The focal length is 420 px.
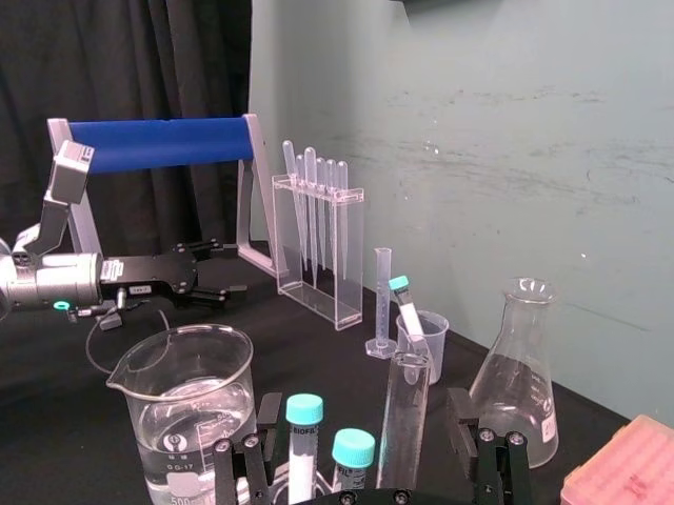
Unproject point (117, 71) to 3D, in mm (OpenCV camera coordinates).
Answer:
(-589, -497, 1082)

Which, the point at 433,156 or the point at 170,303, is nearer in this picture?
the point at 170,303

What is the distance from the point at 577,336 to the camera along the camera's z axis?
0.71 m

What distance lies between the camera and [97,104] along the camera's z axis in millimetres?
1116

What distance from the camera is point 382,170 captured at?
103.3 cm

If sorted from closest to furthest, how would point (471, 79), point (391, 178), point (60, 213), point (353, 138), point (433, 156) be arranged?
point (60, 213) < point (471, 79) < point (433, 156) < point (391, 178) < point (353, 138)

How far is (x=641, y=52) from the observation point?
0.55 metres

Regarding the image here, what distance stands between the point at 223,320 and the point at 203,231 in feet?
1.64

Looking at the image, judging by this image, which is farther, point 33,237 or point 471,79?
point 471,79

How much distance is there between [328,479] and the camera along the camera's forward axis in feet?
1.15

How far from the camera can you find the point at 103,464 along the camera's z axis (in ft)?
1.20

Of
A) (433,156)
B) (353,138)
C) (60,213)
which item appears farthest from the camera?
(353,138)

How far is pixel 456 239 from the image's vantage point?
884 mm

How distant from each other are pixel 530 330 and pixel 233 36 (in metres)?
1.17

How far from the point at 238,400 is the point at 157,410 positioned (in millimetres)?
54

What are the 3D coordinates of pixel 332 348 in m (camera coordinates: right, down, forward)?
(-0.011, 0.116, 0.537)

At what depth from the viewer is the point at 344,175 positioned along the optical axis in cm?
53.6

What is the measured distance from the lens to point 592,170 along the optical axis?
0.63 metres

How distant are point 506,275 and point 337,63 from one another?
0.69 meters

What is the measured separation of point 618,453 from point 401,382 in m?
0.23

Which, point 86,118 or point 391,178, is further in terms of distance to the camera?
point 86,118

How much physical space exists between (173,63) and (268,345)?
796mm

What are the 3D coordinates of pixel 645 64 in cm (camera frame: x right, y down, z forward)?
(41.0, -26.3, 55.4)
